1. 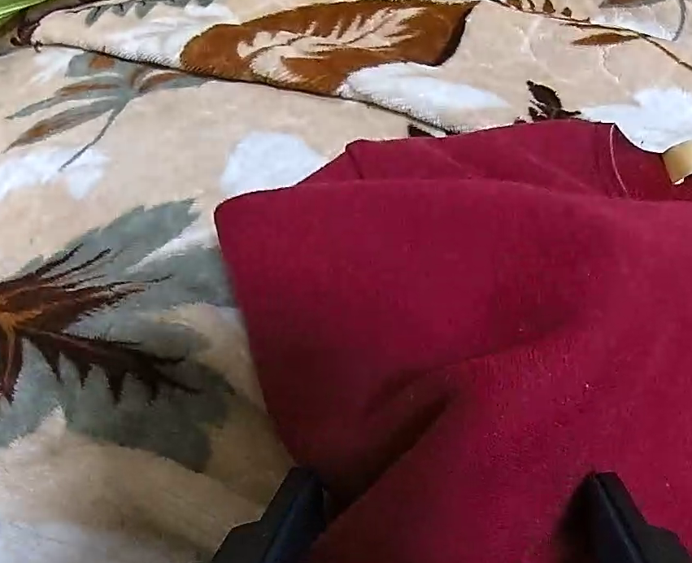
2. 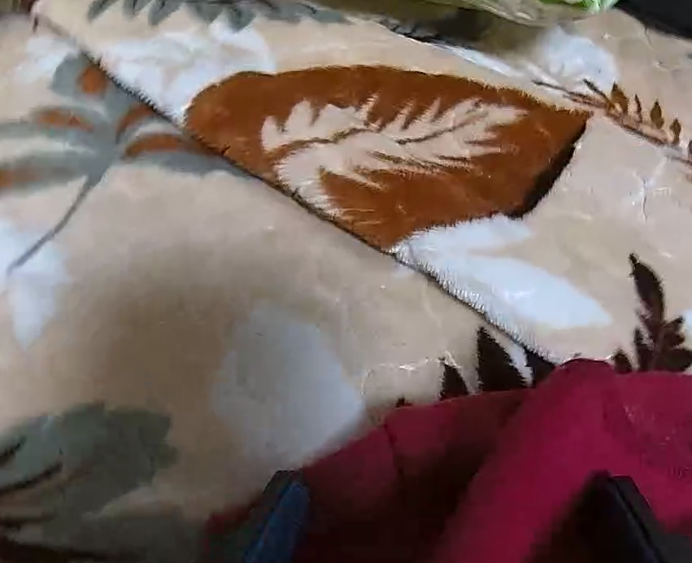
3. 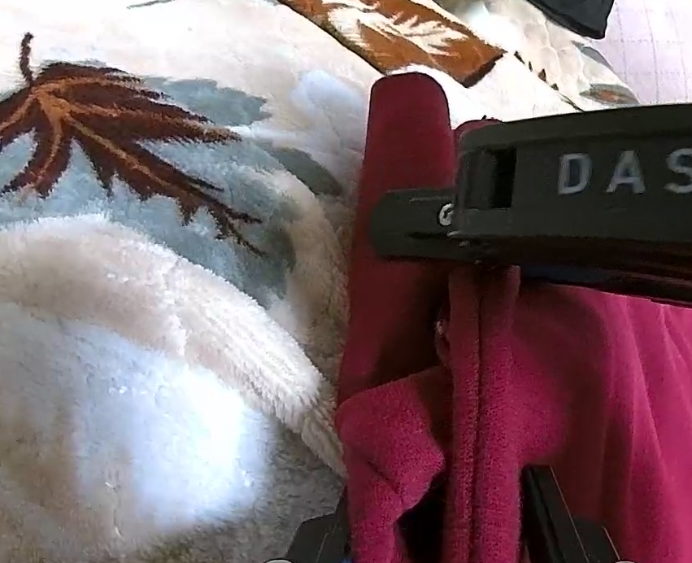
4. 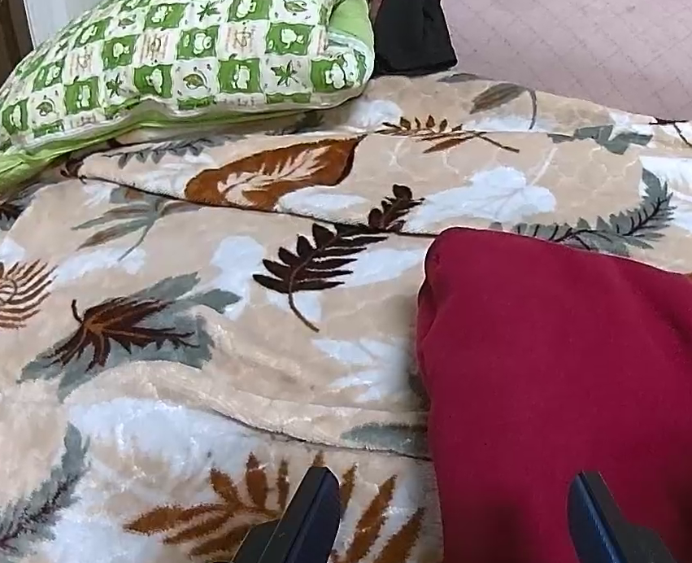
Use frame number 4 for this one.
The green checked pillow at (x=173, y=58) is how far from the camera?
approximately 46.1 cm
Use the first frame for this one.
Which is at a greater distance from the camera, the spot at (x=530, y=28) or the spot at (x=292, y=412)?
the spot at (x=530, y=28)
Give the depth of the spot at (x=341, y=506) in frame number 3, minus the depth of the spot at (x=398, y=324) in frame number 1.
-2.2 cm
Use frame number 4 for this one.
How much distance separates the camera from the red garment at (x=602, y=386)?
approximately 17.4 cm
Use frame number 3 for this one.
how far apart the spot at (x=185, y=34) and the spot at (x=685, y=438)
approximately 27.4 cm
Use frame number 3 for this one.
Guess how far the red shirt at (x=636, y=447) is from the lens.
approximately 12.2 cm
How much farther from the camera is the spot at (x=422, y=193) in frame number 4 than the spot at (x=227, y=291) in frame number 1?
26.4 cm
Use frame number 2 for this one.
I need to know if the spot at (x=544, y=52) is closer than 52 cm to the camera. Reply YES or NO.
YES
